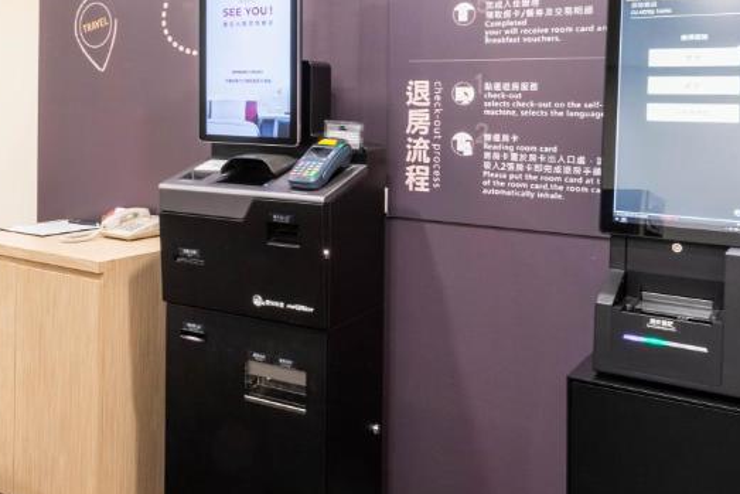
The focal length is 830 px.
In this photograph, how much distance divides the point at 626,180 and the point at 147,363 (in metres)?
1.74

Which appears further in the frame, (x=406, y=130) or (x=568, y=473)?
(x=406, y=130)

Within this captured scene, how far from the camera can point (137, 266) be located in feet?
8.99

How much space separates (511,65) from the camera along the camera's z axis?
7.77 ft

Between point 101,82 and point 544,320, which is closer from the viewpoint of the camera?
point 544,320

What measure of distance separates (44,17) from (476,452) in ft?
8.54

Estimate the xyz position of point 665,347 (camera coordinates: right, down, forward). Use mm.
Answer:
(616, 209, 1689)

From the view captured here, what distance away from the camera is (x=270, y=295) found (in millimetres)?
2313

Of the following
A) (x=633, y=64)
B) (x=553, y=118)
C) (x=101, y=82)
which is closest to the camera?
(x=633, y=64)

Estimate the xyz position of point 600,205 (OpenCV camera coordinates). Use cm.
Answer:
(52, -9, 185)

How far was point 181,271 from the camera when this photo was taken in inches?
98.1

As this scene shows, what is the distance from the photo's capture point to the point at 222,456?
2.46m

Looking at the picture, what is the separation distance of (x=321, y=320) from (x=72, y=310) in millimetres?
910

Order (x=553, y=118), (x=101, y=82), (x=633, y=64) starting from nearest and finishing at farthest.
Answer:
(x=633, y=64) → (x=553, y=118) → (x=101, y=82)

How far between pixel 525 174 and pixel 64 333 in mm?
1527

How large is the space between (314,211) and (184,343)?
0.63m

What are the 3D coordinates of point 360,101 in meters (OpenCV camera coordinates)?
(-0.03, -0.47, 2.69)

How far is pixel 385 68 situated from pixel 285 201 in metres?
0.64

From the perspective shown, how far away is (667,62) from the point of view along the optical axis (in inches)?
67.8

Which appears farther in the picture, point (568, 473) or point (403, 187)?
point (403, 187)

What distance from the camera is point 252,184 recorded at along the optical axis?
2416 mm

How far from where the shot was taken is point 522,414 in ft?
7.91

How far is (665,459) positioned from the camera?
65.5 inches
